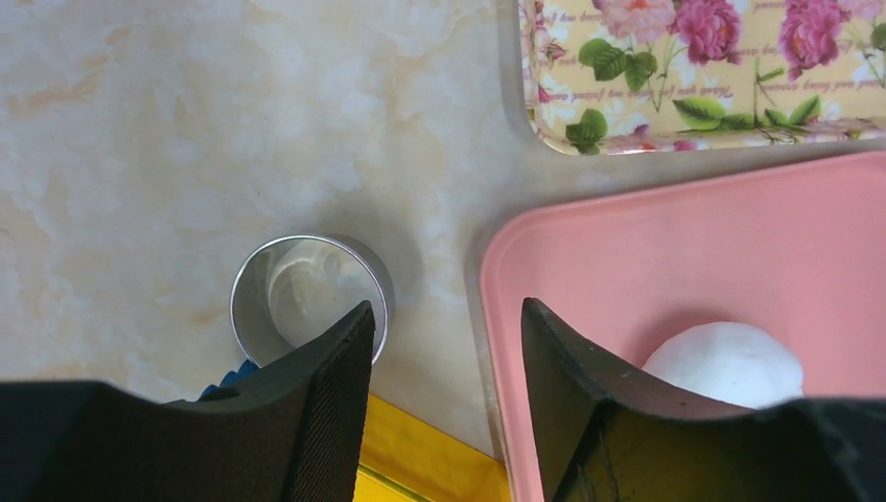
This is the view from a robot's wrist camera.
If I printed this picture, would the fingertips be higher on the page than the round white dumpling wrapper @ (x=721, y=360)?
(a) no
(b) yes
b
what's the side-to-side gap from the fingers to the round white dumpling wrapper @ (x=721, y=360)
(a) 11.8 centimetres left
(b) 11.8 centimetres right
b
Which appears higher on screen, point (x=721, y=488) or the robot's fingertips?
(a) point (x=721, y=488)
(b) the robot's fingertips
b
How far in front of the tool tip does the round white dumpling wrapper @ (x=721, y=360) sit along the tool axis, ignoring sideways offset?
0.8 centimetres
